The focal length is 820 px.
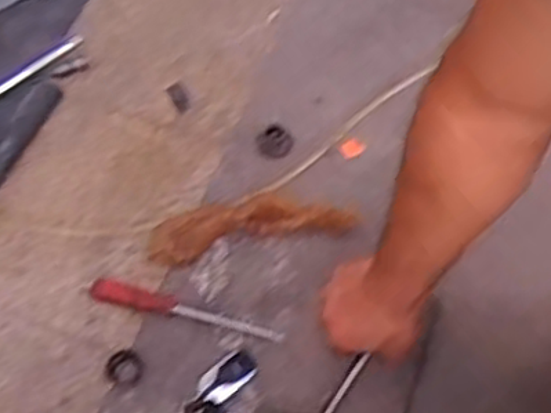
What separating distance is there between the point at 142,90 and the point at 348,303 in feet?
1.50

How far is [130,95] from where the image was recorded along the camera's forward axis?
1.08m

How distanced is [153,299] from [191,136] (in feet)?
0.75

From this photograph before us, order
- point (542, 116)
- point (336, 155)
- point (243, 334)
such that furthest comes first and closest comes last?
point (336, 155) > point (243, 334) > point (542, 116)

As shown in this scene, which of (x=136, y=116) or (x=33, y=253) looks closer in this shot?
(x=33, y=253)

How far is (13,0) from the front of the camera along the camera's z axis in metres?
1.15

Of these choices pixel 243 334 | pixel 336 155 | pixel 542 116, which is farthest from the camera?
pixel 336 155

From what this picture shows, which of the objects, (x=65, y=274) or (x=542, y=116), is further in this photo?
(x=65, y=274)

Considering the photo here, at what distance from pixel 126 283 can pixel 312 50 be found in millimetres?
404

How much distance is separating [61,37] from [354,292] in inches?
23.79

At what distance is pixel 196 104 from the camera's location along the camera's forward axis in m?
1.08

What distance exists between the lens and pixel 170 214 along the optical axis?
999 mm

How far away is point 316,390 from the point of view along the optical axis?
87.7 centimetres

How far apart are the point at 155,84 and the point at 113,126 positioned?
83 mm

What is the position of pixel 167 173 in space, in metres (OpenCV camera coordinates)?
(-0.137, -0.042, 1.025)

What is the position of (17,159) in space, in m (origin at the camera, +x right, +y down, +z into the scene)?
(-0.328, -0.059, 1.014)

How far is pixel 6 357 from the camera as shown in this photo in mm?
913

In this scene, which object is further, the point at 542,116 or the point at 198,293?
the point at 198,293

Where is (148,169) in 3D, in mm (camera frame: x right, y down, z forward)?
(-162, -47, 1028)

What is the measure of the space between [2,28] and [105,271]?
1.419 feet

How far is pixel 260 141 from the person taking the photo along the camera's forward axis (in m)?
1.02

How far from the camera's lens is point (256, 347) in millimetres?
903

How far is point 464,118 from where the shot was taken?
0.54m
